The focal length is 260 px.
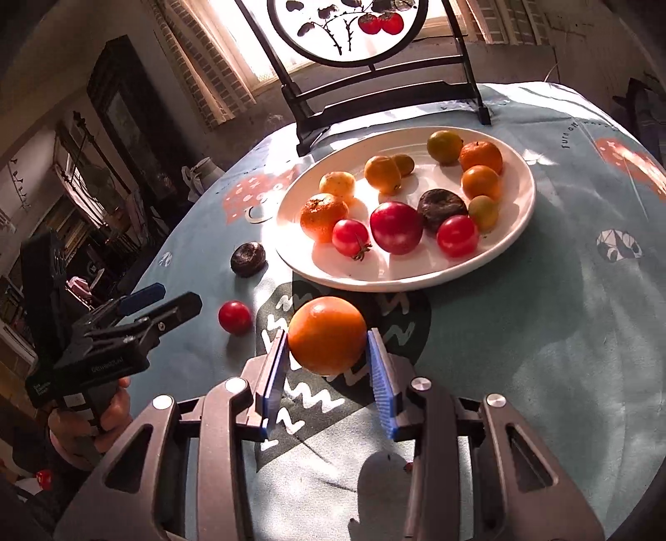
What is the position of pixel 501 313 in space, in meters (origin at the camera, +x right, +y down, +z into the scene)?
(0.110, 0.027, 0.136)

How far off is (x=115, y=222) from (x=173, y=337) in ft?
9.83

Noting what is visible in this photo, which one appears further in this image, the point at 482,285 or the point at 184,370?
the point at 184,370

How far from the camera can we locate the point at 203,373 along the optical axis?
0.683ft

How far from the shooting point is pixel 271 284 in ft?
0.81

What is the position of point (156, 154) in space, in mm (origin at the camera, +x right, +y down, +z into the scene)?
(-1079, -729, 1200)

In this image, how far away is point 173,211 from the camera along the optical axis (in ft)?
5.17

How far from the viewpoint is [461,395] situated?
0.12 metres

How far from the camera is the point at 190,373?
0.21m

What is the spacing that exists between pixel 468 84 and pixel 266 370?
19.74 inches

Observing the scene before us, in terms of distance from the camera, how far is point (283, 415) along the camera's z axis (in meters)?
0.16

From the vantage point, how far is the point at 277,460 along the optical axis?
133mm

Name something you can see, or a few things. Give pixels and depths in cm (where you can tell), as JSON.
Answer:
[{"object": "red tomato", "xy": [234, 317], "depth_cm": 21.3}, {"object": "white oval plate", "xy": [516, 217]}, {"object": "dark round fruit", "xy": [248, 258], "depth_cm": 26.4}]

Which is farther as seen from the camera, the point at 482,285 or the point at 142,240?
the point at 142,240

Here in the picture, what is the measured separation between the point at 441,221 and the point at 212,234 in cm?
33.5

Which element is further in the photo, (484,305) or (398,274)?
(398,274)

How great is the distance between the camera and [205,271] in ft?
1.04

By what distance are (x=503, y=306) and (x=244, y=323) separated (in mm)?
207
